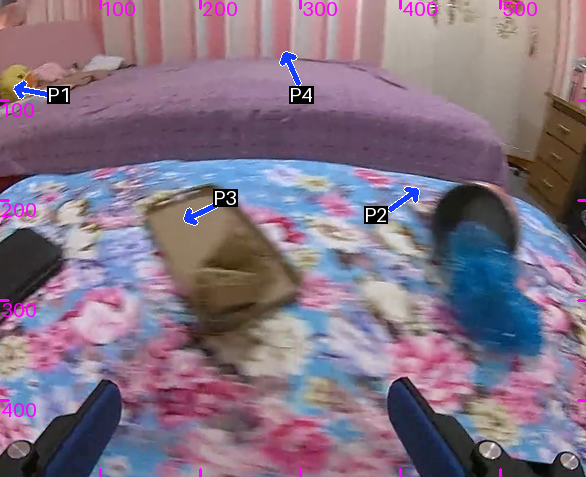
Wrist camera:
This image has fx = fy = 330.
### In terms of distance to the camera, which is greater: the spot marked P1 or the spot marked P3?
the spot marked P1

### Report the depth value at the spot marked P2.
33.5cm

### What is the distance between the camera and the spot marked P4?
244.9cm

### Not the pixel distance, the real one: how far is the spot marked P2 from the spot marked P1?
183.6cm

